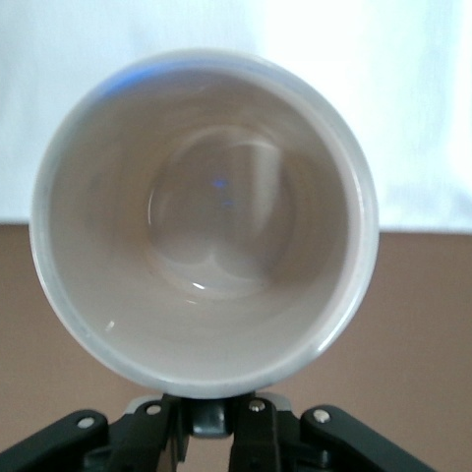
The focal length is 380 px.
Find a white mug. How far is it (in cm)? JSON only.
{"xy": [205, 228], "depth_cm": 18.7}
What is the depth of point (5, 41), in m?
0.221
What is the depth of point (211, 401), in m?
0.126
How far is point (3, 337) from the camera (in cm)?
24.2
